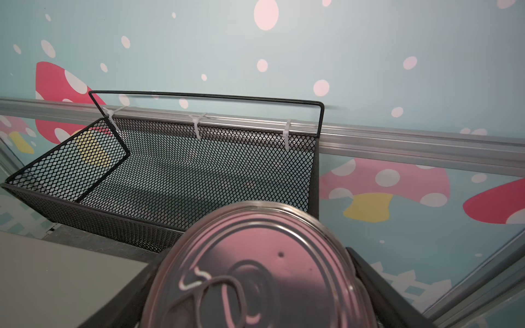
Input: I want to know the distance between the gripper fingertips and the lid near (257, 268). I need it in mm.
Output: 17 mm.
